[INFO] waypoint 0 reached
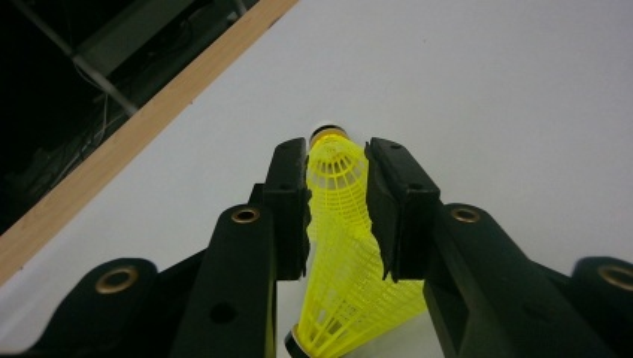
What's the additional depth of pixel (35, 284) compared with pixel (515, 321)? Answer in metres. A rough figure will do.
~0.20 metres
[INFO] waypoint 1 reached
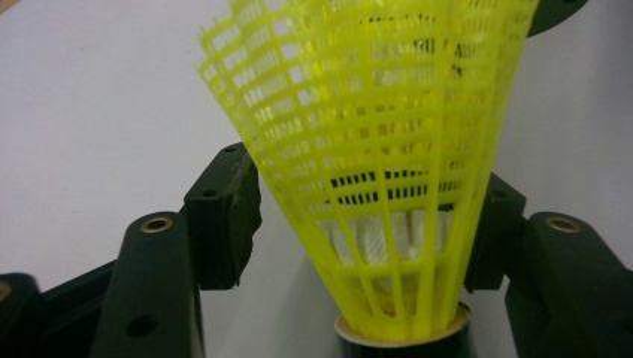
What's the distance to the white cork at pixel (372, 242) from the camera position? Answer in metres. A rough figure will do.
~0.07 metres
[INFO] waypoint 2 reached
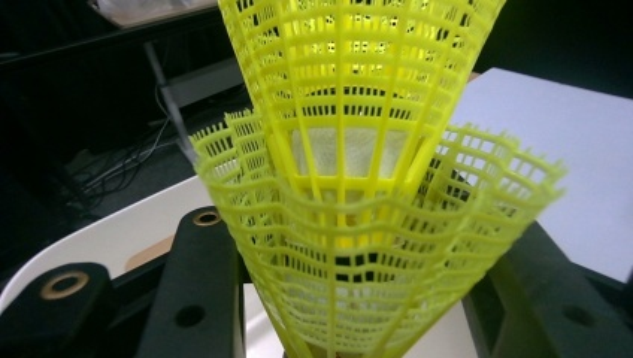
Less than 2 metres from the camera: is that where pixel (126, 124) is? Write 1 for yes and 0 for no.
1
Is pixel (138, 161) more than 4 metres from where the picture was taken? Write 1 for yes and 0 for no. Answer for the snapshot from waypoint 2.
0
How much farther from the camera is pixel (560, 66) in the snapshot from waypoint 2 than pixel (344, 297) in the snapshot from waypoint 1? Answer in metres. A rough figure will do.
0.78 metres
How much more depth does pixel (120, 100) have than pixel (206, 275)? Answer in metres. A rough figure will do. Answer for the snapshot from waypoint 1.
~0.11 metres
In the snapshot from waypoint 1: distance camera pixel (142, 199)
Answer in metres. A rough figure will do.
~0.15 metres
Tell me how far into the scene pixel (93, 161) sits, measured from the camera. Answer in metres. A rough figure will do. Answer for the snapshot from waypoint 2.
~1.76 metres
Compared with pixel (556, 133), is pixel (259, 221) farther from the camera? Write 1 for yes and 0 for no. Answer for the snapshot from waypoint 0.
0
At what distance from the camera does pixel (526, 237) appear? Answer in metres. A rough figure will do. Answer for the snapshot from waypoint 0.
~0.16 metres
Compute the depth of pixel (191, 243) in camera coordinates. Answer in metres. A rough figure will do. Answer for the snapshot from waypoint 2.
~0.07 metres
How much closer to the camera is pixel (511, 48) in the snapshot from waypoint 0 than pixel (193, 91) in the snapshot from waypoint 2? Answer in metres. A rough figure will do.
1.41 metres
